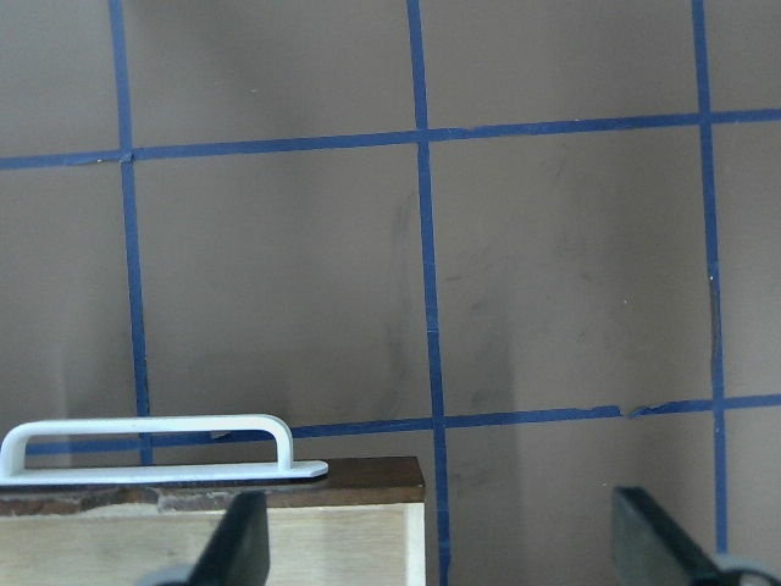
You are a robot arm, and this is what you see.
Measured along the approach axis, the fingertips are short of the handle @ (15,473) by 0.161 meters.
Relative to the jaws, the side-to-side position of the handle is 0.231 meters left.
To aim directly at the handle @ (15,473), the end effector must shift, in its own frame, down.
